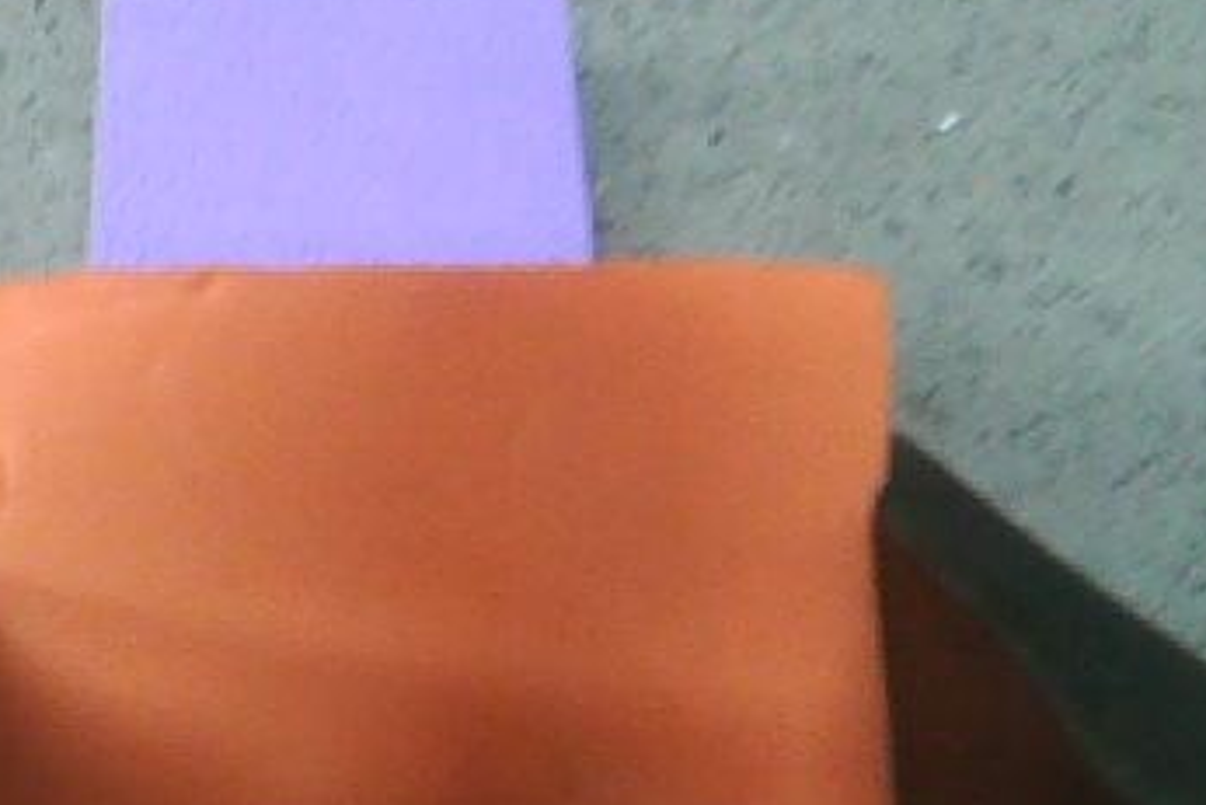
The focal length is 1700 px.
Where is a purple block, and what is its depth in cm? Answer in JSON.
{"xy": [287, 116], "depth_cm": 21.2}
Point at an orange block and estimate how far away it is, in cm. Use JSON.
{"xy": [420, 702], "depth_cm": 9.8}
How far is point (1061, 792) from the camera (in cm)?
8.1
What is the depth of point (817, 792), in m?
0.10
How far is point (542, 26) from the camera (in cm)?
21.8
